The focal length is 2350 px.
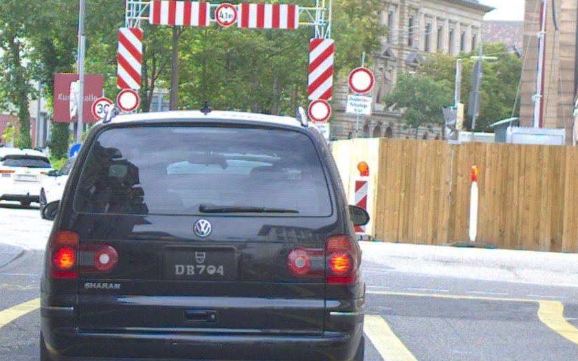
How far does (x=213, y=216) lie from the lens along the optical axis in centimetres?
1201

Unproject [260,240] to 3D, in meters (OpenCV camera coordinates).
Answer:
(-0.15, 0.30, 11.98)

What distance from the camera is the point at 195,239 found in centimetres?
1197

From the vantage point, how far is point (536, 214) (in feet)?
146

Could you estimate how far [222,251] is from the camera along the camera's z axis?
11.9 m

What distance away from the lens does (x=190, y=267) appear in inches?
472

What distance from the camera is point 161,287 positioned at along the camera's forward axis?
11975 mm

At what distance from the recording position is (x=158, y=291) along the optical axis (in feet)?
39.4

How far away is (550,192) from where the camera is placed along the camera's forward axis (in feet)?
146

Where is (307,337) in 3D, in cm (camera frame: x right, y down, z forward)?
(10, 80, 1206)

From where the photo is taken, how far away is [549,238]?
44.4 metres

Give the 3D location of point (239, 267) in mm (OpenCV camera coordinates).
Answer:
(-253, 439, 11987)
